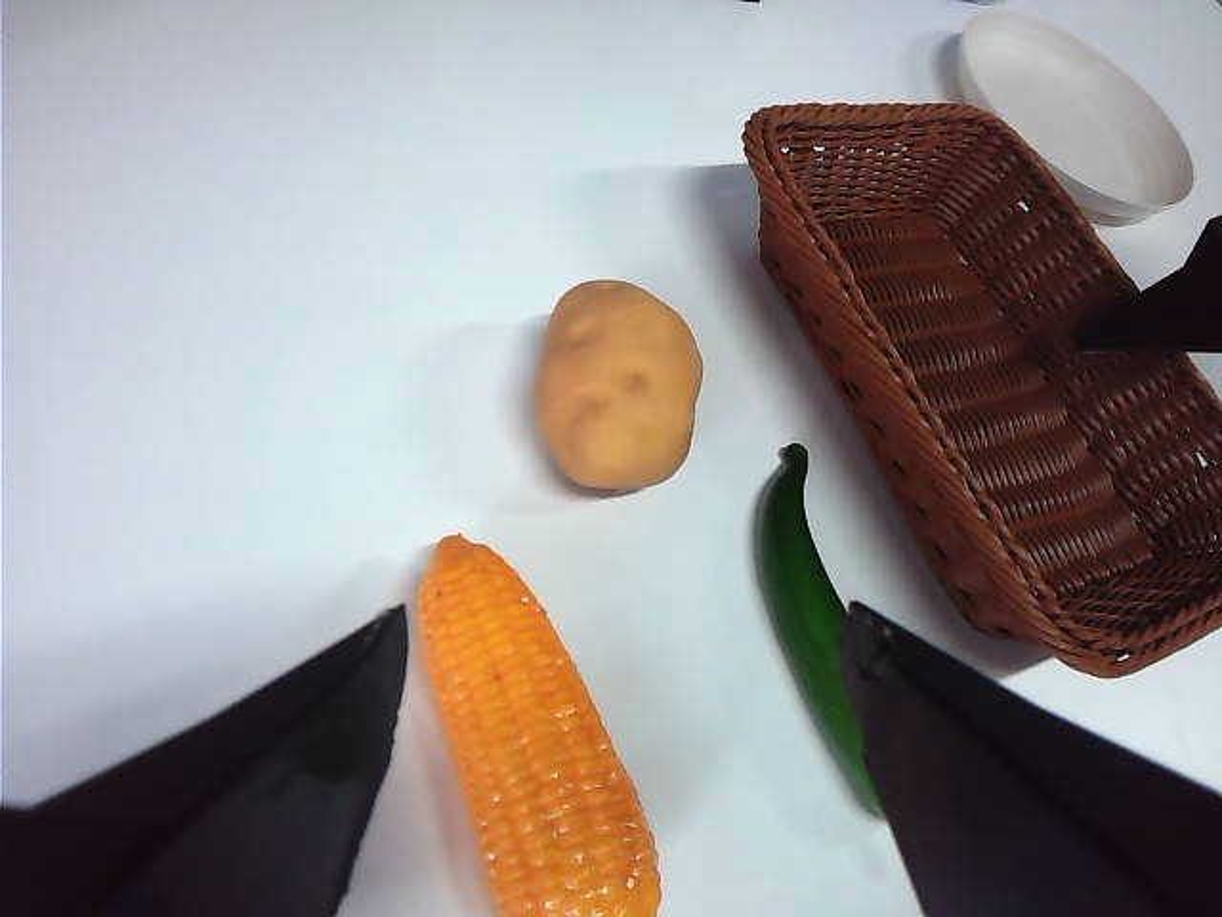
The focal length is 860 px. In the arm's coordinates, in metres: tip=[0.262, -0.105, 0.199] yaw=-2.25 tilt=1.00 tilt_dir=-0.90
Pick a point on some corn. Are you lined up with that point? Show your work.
Corn: at (537, 734)
Spot straight below the gripper: (469, 825)
Offset right in the picture ≈ 0.014 m
Offset up in the picture ≈ 0.021 m
Picture right, in the arm's axes = (cos(yaw), sin(yaw)) = (cos(-2.25), sin(-2.25)) = (-0.628, -0.778)
Picture up, in the arm's axes = (-sin(yaw), cos(yaw)) = (0.778, -0.628)
Move = offset right × picture right + offset up × picture up = 0.014 × (-0.628, -0.778) + 0.021 × (0.778, -0.628) = (0.008, -0.024) m
New position = tip + move = (0.262, -0.105) + (0.008, -0.024) = (0.270, -0.129) m
Length of the move = √(0.008² + (-0.024)²) = 0.025 m
Lined up (within 0.02 m)? 0.025 ≥ 0.02, so no
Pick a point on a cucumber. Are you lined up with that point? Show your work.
Cucumber: at (812, 619)
Spot straight below the gripper: (469, 825)
Offset right in the picture ≈ 0.125 m
Offset up in the picture ≈ 0.084 m
Picture right, in the arm's axes = (cos(yaw), sin(yaw)) = (cos(-2.25), sin(-2.25)) = (-0.628, -0.778)
Picture up, in the arm's axes = (-sin(yaw), cos(yaw)) = (0.778, -0.628)
Move = offset right × picture right + offset up × picture up = 0.125 × (-0.628, -0.778) + 0.084 × (0.778, -0.628) = (-0.013, -0.150) m
New position = tip + move = (0.262, -0.105) + (-0.013, -0.150) = (0.249, -0.255) m
Length of the move = √((-0.013)² + (-0.150)²) = 0.151 m
Lined up (within 0.02 m)? 0.151 ≥ 0.02, so no
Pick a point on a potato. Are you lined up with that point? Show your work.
Potato: at (615, 383)
Spot straight below the gripper: (469, 825)
Offset right in the picture ≈ 0.032 m
Offset up in the picture ≈ 0.144 m
Picture right, in the arm's axes = (cos(yaw), sin(yaw)) = (cos(-2.25), sin(-2.25)) = (-0.628, -0.778)
Picture up, in the arm's axes = (-sin(yaw), cos(yaw)) = (0.778, -0.628)
Move = offset right × picture right + offset up × picture up = 0.032 × (-0.628, -0.778) + 0.144 × (0.778, -0.628) = (0.092, -0.115) m
New position = tip + move = (0.262, -0.105) + (0.092, -0.115) = (0.354, -0.220) m
Length of the move = √(0.092² + (-0.115)²) = 0.147 m
Lined up (within 0.02 m)? 0.147 ≥ 0.02, so no
